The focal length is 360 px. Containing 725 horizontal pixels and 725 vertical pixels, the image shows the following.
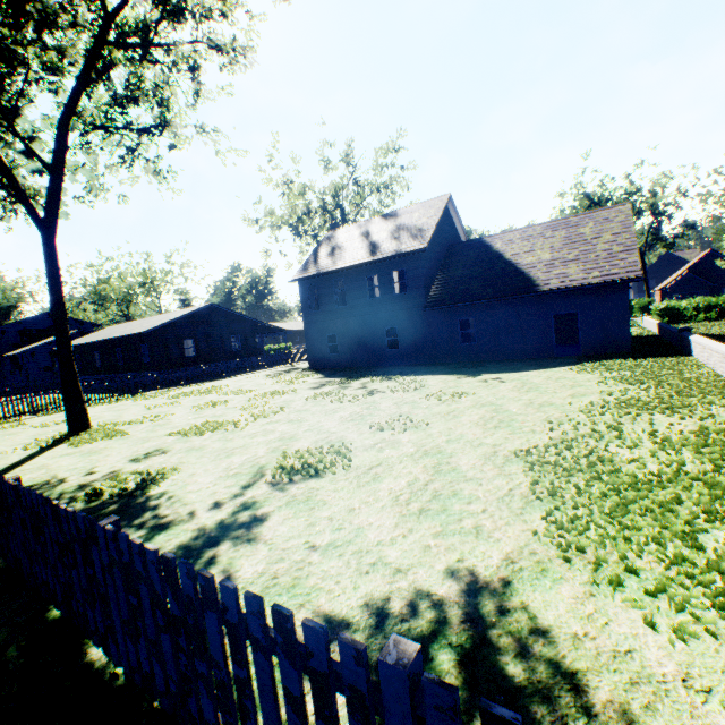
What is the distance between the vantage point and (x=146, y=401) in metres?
20.1

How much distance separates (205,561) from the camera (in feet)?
14.1

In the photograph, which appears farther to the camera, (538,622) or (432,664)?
(538,622)

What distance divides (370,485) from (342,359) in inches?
812

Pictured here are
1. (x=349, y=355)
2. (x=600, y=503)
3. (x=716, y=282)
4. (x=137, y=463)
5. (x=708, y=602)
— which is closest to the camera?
(x=708, y=602)

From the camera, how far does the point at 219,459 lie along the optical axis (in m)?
8.18

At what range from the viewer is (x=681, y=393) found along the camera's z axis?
908 centimetres

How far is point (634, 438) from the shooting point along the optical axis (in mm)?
6480

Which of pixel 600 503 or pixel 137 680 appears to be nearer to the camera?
pixel 137 680

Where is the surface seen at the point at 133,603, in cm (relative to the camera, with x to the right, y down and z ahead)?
(-161, 169, 255)

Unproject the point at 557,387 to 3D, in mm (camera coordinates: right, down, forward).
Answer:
(6153, 803, 11414)

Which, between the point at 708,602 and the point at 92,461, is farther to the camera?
the point at 92,461

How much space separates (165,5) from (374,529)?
18011 millimetres

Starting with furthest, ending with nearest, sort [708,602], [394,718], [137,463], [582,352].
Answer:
[582,352] > [137,463] > [708,602] > [394,718]

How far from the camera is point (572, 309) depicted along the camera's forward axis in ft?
59.1

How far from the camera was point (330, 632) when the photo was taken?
10.1 ft

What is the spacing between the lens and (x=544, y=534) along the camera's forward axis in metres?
4.00

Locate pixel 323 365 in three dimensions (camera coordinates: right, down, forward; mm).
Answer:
(-2956, 214, 27422)

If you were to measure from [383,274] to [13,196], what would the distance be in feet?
57.0

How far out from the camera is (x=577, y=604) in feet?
10.0

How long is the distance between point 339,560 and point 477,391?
9.38 m

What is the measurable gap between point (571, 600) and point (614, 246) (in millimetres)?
20259

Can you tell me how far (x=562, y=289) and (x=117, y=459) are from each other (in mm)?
19109
